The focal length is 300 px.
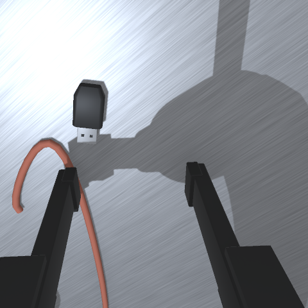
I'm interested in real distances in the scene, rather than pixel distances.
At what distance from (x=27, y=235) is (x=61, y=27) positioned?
0.517ft

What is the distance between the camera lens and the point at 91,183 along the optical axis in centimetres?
20.7

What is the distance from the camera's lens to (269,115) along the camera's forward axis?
193mm

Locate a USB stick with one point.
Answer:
(88, 111)

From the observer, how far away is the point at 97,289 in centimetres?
26.6

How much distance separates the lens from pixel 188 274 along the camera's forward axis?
265 mm

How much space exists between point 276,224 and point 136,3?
191mm

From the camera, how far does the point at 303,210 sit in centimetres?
23.7

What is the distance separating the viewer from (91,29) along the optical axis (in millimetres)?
158

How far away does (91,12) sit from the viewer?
153mm

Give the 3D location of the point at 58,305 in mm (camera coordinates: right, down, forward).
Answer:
(-90, 143, 273)

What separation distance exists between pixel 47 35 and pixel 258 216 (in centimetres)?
19.5

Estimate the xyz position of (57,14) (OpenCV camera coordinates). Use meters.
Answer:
(-0.051, -0.073, 0.152)

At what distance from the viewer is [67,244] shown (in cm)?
23.5

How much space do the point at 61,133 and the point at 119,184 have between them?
0.055m
